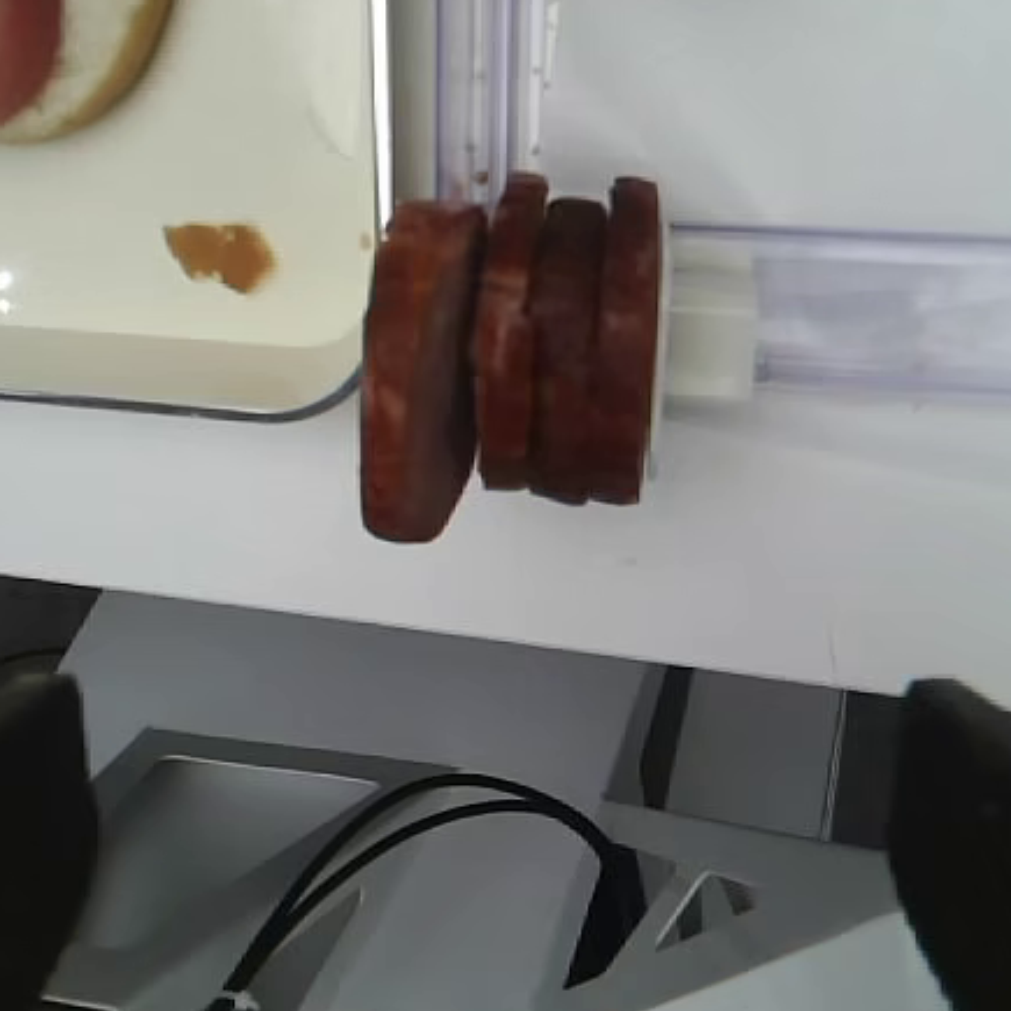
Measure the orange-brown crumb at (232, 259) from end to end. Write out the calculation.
Real size ~ 2.4 cm
Endpoints: (175, 259), (275, 259)
Size in the image = 275 - 175 = 100 px
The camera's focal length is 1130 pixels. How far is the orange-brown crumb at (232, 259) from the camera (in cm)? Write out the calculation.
Distance from the camera = focal length * real size / size in the image = 1130 * 2.4 / 100 = 27.1 cm
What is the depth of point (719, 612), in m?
0.267
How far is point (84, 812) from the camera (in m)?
0.119
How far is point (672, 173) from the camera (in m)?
0.234
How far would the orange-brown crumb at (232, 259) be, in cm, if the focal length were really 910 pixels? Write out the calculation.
Distance from the camera = focal length * real size / size in the image = 910 * 2.4 / 100 = 21.8 cm
